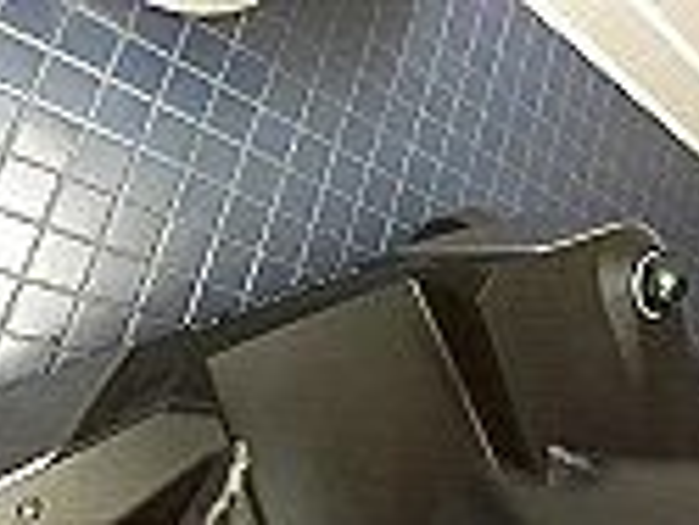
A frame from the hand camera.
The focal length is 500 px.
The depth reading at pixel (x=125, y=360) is 311 millimeters.
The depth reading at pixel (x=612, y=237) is 439 millimeters.
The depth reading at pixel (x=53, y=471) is 213 millimeters.
